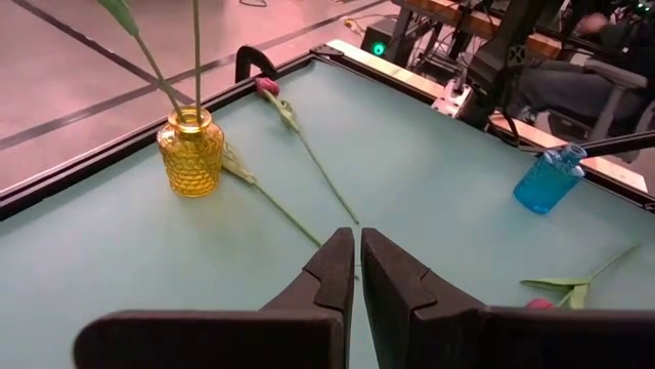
**Measure the sideways offset of the green leaf at (128,22) from the jaws.**
19.2 cm to the left.

**Which way in the onboard image, up or down, gets the tool pointing at the green leaf at (128,22)?**
Up.

